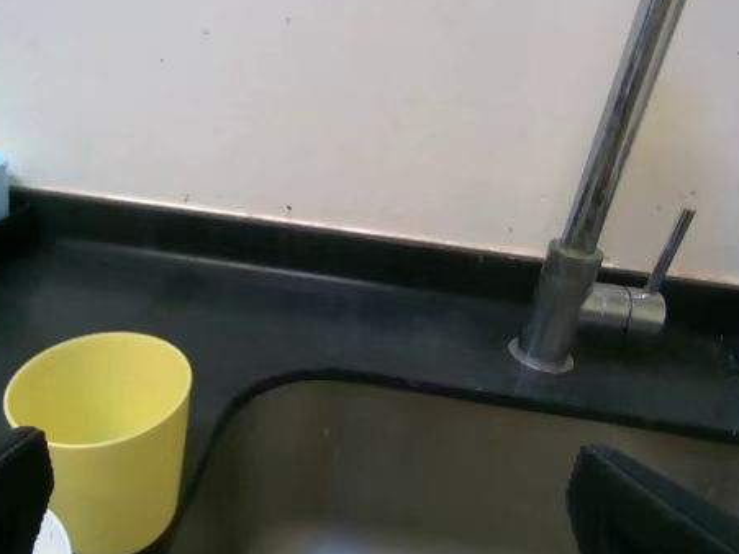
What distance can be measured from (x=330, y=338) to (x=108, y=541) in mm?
218

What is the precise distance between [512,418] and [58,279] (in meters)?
0.382

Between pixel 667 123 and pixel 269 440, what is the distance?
1.269 feet

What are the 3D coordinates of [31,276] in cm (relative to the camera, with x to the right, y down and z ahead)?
(-29.4, -0.1, 43.8)

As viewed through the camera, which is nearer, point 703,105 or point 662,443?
point 662,443

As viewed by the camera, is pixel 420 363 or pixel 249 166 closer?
pixel 420 363

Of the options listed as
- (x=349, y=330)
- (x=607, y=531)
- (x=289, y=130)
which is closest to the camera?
(x=607, y=531)

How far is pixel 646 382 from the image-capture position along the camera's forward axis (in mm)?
421

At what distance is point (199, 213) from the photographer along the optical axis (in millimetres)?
485

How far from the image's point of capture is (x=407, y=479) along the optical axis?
1.029ft

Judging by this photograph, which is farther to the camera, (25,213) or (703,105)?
(25,213)

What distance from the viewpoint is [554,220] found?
0.478 m

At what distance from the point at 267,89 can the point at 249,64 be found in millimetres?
24

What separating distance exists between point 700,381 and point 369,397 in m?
0.262

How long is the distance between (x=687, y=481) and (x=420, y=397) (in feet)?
0.558

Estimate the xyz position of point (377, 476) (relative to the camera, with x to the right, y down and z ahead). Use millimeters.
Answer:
(4, 116, 312)

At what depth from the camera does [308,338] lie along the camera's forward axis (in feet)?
1.341

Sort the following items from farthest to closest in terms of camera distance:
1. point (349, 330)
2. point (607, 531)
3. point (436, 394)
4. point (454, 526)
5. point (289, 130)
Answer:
point (289, 130), point (349, 330), point (436, 394), point (454, 526), point (607, 531)

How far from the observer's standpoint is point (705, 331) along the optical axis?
502 millimetres

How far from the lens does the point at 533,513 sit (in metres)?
0.307

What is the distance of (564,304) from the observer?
15.57 inches

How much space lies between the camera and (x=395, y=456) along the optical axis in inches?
12.86

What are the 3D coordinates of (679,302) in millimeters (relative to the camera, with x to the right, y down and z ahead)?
(268, 22, 496)
